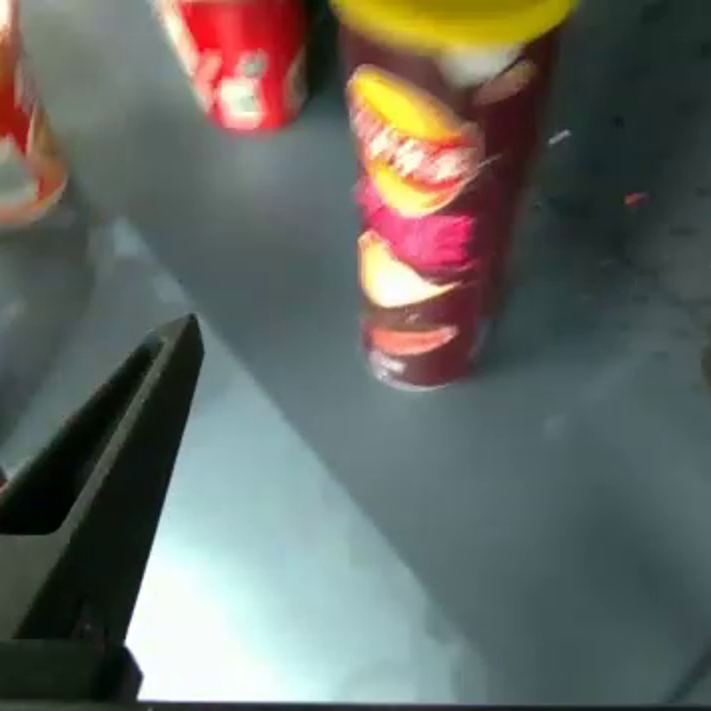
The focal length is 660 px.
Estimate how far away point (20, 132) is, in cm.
34.4
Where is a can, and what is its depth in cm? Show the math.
Position in the image: (238, 38)
Edge pixels: (182, 65), (304, 65)
Span in the image = 304 − 182 = 122 px
Physical span ≈ 7.4 cm
Depth = focal length × physical span / span in the image = 660 × 7.4 / 122 = 40.0 cm
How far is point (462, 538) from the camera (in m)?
0.31
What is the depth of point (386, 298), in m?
0.29
